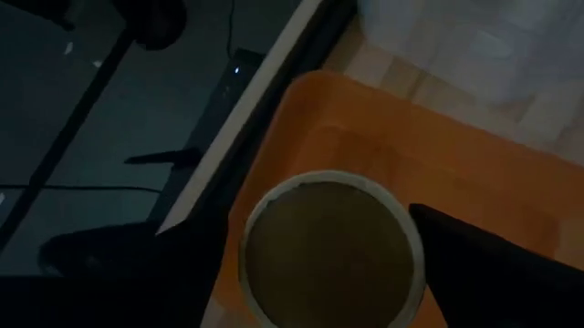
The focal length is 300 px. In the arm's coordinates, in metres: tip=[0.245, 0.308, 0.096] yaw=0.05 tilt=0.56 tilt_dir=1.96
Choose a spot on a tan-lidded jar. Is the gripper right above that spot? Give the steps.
Tan-lidded jar: at (326, 251)
Spot straight below the gripper: (321, 218)
Error right in the picture ≈ 0.003 m
Error up in the picture ≈ -0.010 m
Picture right, in the arm's axes = (cos(yaw), sin(yaw)) = (cos(0.05), sin(0.05)) = (0.999, 0.050)
Picture up, in the arm's axes = (-sin(yaw), cos(yaw)) = (-0.050, 0.999)
Move = error right × picture right + error up × picture up = 0.003 × (0.999, 0.050) + (-0.010) × (-0.050, 0.999) = (0.003, -0.010) m
Goal = tip + move = (0.245, 0.308) + (0.003, -0.010) = (0.248, 0.298) m
Distance to move = √(0.003² + (-0.010)²) = 0.010 m
Lined up (within 0.02 m)? 0.010 < 0.02, so yes
